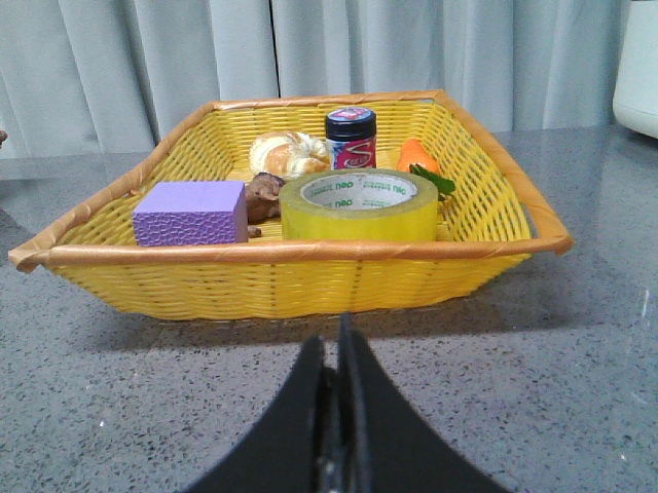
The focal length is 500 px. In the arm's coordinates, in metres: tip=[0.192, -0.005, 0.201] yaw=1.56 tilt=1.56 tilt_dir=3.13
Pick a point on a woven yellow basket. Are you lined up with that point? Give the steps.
Woven yellow basket: at (309, 278)
Spot straight below the gripper: below the picture
Offset right in the picture ≈ -0.017 m
Offset up in the picture ≈ 0.151 m
Picture right, in the arm's axes = (cos(yaw), sin(yaw)) = (cos(1.56), sin(1.56)) = (0.011, 1.000)
Picture up, in the arm's axes = (-sin(yaw), cos(yaw)) = (-1.000, 0.011)
Move = offset right × picture right + offset up × picture up = -0.017 × (0.011, 1.000) + 0.151 × (-1.000, 0.011) = (-0.151, -0.015) m
New position = tip + move = (0.192, -0.005) + (-0.151, -0.015) = (0.041, -0.020) m
Length of the move = √((-0.151)² + (-0.015)²) = 0.152 m
Lined up (within 0.02 m)? 0.152 ≥ 0.02, so no
